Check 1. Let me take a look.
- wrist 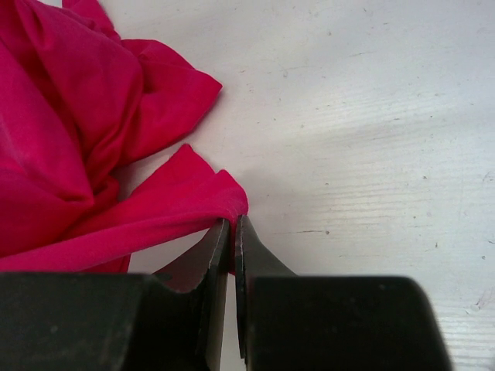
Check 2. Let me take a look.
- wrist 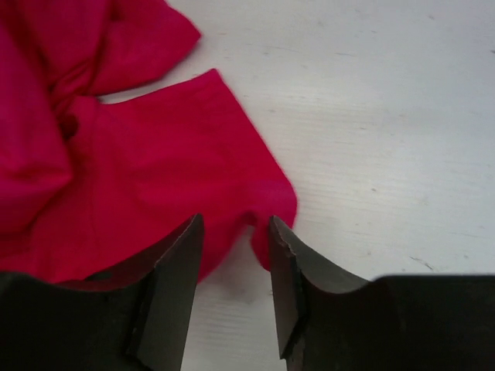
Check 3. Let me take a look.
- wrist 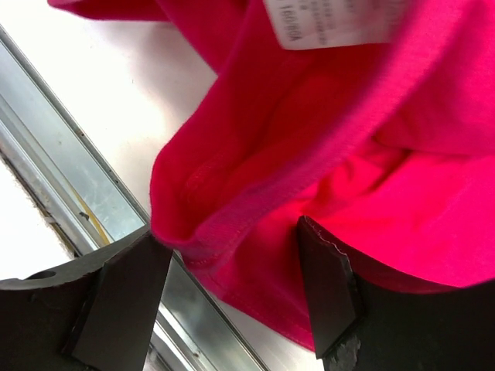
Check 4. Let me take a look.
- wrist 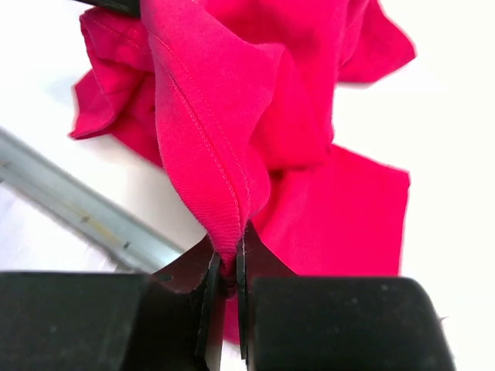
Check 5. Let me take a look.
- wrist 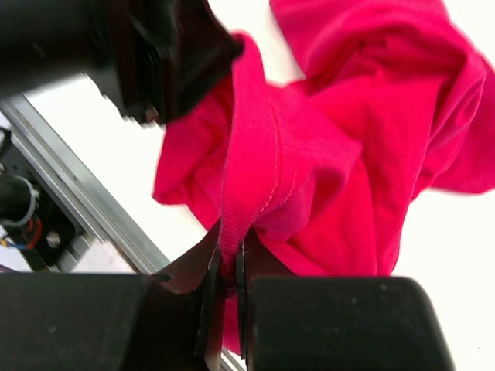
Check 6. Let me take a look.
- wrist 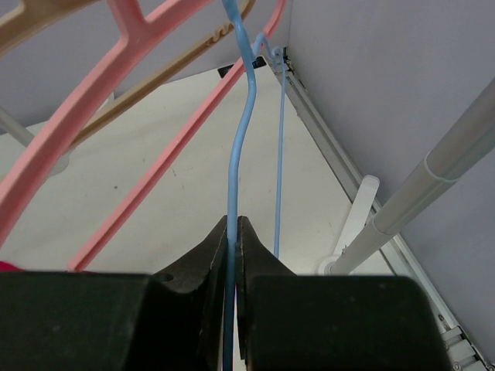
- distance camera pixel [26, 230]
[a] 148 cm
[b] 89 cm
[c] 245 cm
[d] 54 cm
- [d] 54 cm
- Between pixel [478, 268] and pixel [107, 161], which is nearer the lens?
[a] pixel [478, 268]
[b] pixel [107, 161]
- [a] pixel [478, 268]
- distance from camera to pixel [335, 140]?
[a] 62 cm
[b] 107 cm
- [a] 62 cm
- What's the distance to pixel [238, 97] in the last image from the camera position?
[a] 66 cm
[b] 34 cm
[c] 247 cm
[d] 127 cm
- [a] 66 cm
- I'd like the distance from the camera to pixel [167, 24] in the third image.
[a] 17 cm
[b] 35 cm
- [a] 17 cm
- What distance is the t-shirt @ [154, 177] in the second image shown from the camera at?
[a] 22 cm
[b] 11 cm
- [a] 22 cm
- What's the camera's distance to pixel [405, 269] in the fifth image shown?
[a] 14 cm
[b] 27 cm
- [b] 27 cm
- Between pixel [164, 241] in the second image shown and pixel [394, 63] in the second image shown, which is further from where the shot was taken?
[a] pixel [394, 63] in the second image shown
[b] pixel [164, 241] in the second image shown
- [a] pixel [394, 63] in the second image shown
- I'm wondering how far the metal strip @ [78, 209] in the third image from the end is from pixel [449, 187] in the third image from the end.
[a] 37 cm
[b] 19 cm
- [a] 37 cm
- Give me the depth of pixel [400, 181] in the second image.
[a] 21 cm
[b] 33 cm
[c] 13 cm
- [a] 21 cm
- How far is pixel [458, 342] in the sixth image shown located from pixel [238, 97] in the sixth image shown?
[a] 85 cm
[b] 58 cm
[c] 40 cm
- [b] 58 cm
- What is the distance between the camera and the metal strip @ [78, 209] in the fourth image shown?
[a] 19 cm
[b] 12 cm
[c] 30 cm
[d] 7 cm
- [c] 30 cm
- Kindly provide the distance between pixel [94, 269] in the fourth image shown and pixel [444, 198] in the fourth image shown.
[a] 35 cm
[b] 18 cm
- [a] 35 cm
